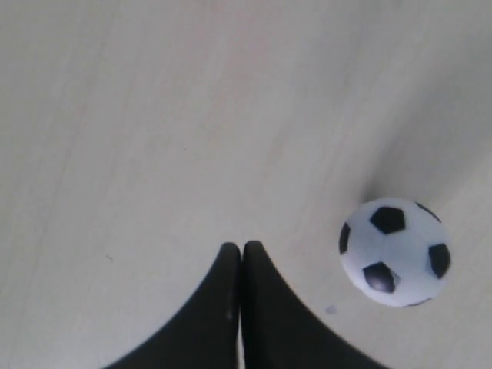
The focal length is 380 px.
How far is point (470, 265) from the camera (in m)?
0.152
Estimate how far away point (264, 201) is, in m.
0.148
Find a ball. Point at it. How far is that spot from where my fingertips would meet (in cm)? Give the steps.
Where the fingertips would meet: at (243, 269), depth ≈ 12.0 cm
Ball: at (393, 240), depth ≈ 11.8 cm
Ahead = object depth − fingertip depth = 11.8 − 12.0 = -0.2 cm
Right of the fingertips ≈ 4.7 cm
Down from the fingertips ≈ -1.0 cm
Straight-line distance = √(ahead² + right² + down²) = √((-0.2)² + 4.7² + (-1.0)²) = 4.8 cm
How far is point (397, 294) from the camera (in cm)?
11.8
